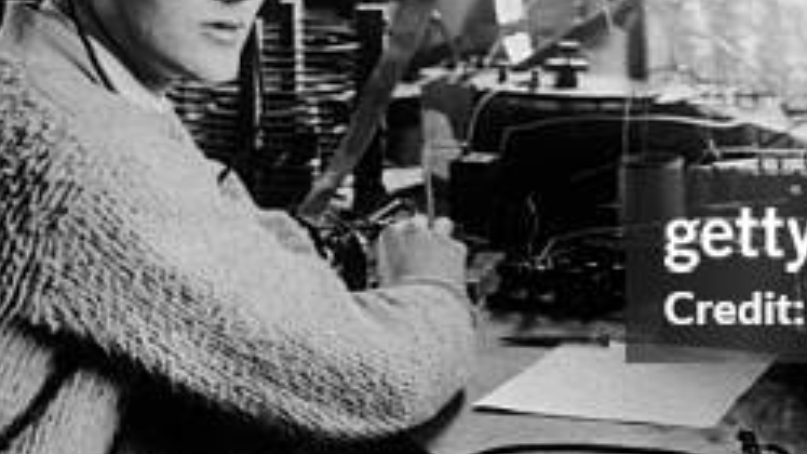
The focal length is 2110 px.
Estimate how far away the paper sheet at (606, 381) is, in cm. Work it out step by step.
Opposite edges: (477, 406), (770, 360)
Physical size: about 25.0 cm
Size in pixels = sqrt((770 - 477)^2 + (406 - 360)^2) = 297 px
Depth = focal length * physical size / size in pixels = 2110 * 25.0 / 297 = 177.6 cm
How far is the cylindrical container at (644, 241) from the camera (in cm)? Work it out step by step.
Opposite edges: (653, 154), (653, 355)
Physical size: about 19.0 cm
Size in pixels = 355 - 154 = 201 px
Depth = focal length * physical size / size in pixels = 2110 * 19.0 / 201 = 199.5 cm
